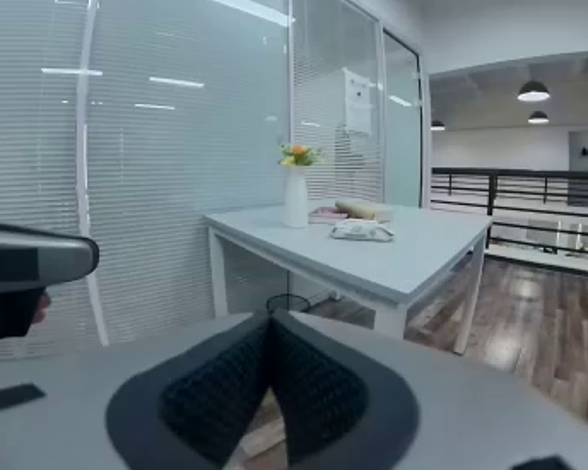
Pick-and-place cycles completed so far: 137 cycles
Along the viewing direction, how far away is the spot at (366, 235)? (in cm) 80.2 cm
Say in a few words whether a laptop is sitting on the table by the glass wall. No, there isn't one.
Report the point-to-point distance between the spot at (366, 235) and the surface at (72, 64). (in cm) 130.7 cm
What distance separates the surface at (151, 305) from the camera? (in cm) 113.4 cm
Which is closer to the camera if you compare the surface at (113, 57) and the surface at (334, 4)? the surface at (113, 57)
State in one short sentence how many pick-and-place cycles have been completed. 137 cycles have been completed so far.
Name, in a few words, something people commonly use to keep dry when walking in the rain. An umbrella.
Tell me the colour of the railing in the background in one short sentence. The railing is black.
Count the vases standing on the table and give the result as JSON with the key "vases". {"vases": 1}
